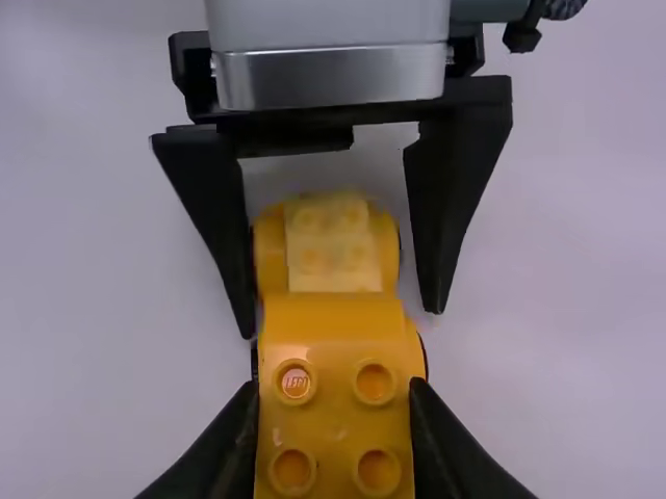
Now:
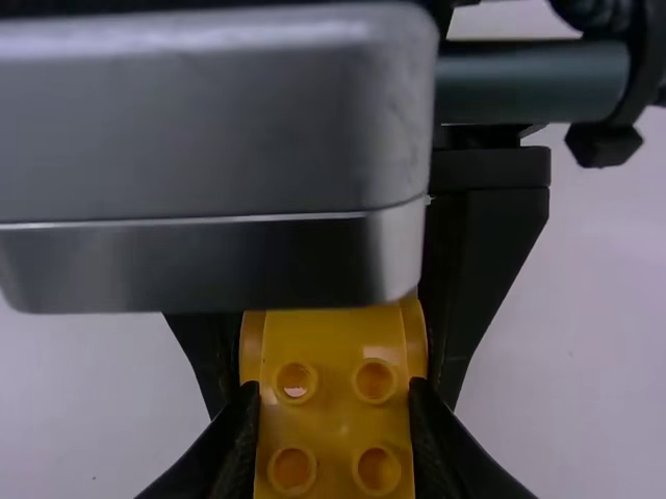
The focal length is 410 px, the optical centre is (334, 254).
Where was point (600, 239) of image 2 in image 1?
[515, 182]
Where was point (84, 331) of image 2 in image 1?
[106, 255]
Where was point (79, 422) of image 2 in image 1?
[108, 323]
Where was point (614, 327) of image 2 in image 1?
[526, 242]
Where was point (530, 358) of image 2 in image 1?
[465, 264]
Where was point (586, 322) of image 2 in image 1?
[506, 239]
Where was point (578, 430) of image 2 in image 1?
[502, 312]
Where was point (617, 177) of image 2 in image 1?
[525, 139]
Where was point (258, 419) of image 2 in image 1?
on the gripper
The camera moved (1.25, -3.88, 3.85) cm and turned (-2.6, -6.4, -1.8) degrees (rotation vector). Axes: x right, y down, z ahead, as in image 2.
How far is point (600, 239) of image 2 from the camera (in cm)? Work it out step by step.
Same point in image 1: (515, 182)
Lens distortion: small
With the camera's turn undone = (515, 182) rotated by (2.6, 6.4, 1.8) degrees = (578, 165)
Shift in y = 165 - 239 = -74 px
Pixels from centre = 165 - 254 = -89 px
Depth = (focal length * move down - pixels from centre * move ahead) / shift = (410 * (-3.88) - (-89) * 3.85) / (-74) = (-1590.8 - (-342.65)) / (-74) = -1248.15 / (-74) = 16.9 cm
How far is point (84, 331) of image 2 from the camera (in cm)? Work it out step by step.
Same point in image 1: (106, 255)
Lens distortion: small
With the camera's turn undone = (106, 255) rotated by (2.6, 6.4, 1.8) degrees = (163, 231)
Shift in y = 231 - 331 = -100 px
Pixels from centre = 231 - 254 = -23 px
Depth = (focal length * move down - pixels from centre * move ahead) / shift = (410 * (-3.88) - (-23) * 3.85) / (-100) = (-1590.8 - (-88.55)) / (-100) = -1502.25 / (-100) = 15.0 cm
